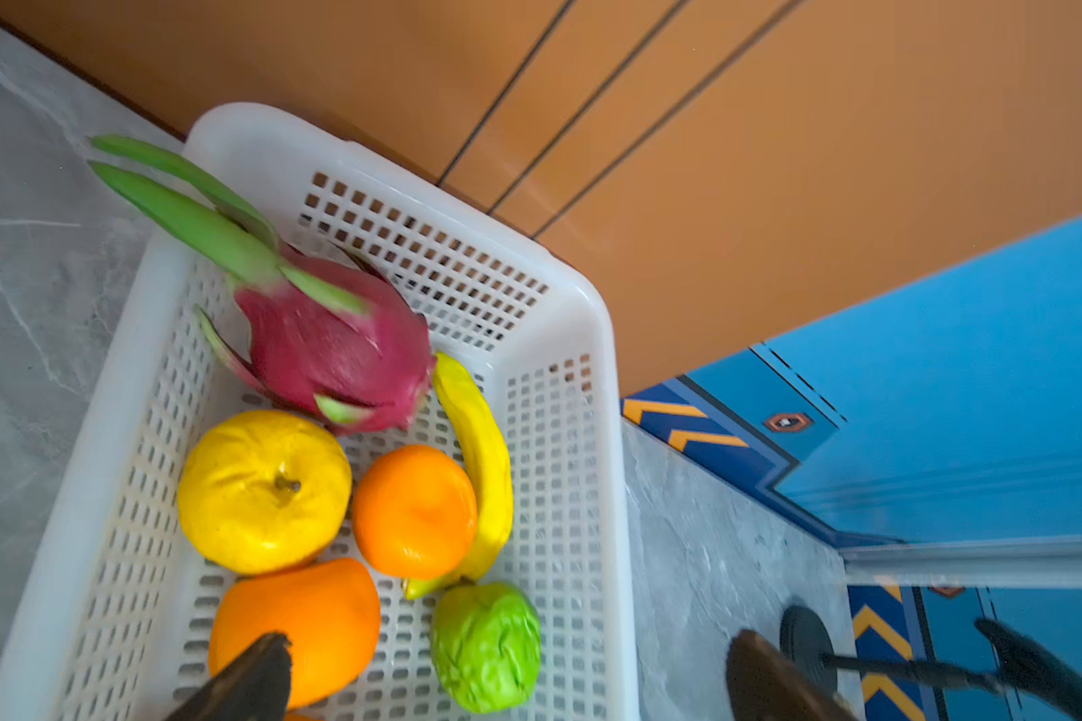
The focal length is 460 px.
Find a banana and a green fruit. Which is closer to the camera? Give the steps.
Banana: pixel (474, 424), depth ≈ 32.5 cm
Green fruit: pixel (488, 621), depth ≈ 25.7 cm
Compare the depths: 25.7 < 32.5
Closer: green fruit
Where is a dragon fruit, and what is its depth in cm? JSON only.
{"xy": [343, 359], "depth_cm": 22.9}
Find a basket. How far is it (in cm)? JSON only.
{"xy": [103, 655], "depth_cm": 17.0}
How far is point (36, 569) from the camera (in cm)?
13.5
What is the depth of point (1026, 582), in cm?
61.2
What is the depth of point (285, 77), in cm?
26.4
